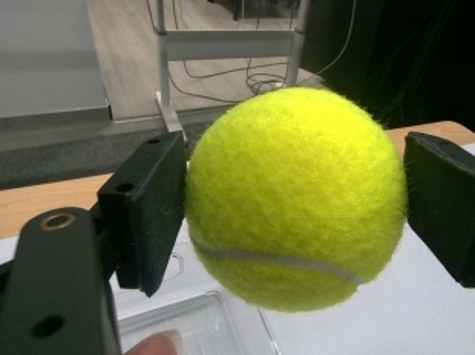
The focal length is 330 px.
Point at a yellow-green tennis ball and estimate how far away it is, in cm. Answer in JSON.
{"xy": [296, 199], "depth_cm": 6.9}
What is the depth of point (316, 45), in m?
2.056
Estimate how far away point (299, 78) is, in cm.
241.1
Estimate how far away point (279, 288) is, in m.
0.075
